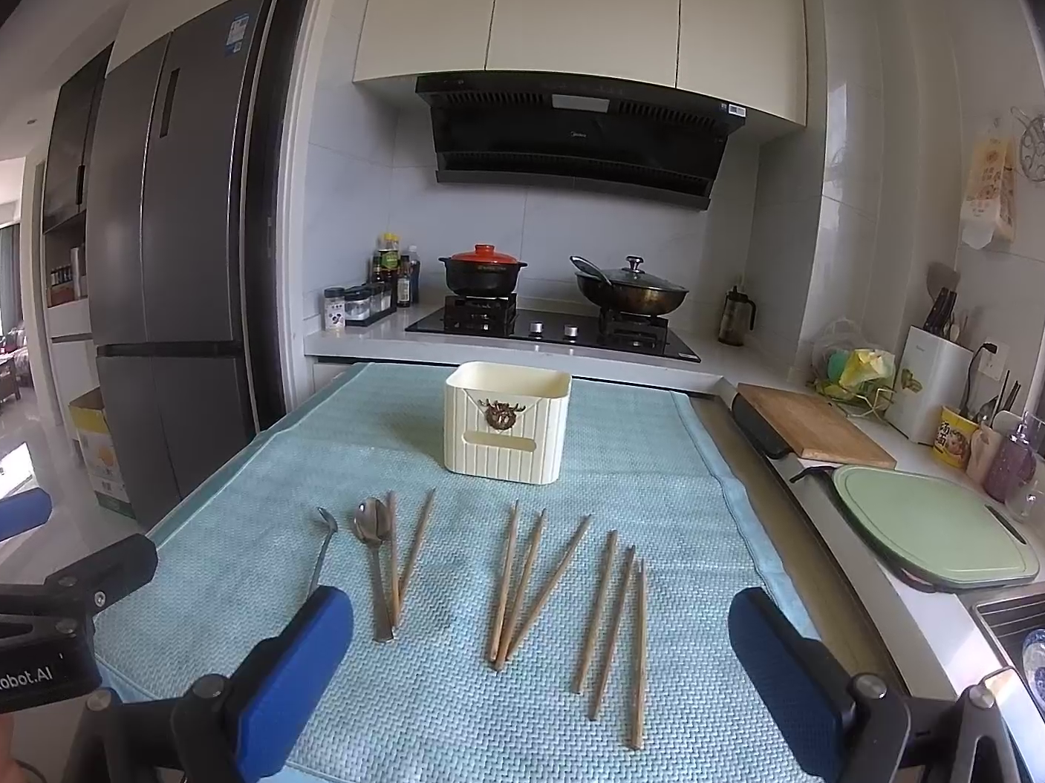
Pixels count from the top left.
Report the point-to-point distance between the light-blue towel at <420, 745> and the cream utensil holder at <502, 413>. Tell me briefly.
Approximately 15.8 inches.
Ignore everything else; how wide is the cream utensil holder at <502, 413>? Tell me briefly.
About 6.2 inches.
